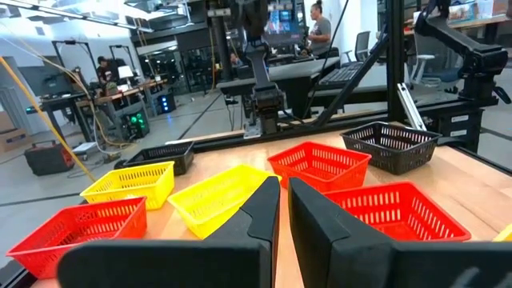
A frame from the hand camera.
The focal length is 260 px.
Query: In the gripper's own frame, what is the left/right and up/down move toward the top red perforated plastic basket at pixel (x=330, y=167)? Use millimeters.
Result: 128 millimeters right, then 155 millimeters down.
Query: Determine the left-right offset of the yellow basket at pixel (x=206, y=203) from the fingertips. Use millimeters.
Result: 99 millimeters left.
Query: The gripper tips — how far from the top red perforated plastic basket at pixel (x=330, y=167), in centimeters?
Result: About 41.5 centimeters.
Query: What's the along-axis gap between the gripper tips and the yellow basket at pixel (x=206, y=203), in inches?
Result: About 11.3 inches.
